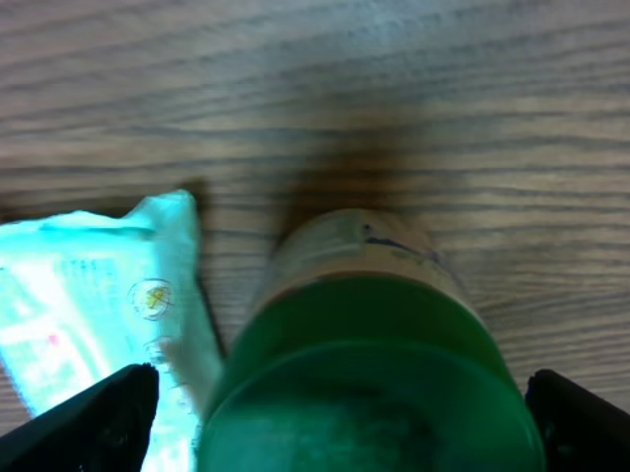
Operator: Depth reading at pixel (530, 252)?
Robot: Approx. 14.7 centimeters.
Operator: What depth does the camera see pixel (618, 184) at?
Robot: Approx. 13.7 centimeters.
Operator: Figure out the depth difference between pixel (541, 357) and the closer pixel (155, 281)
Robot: Approx. 2.6 centimeters.
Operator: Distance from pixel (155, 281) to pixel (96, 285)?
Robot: Approx. 1.8 centimeters.
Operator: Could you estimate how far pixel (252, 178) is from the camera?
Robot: Approx. 14.7 centimeters.
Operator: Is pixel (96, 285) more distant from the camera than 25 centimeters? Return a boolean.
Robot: False
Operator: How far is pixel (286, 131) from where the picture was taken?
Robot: Approx. 14.1 centimeters.
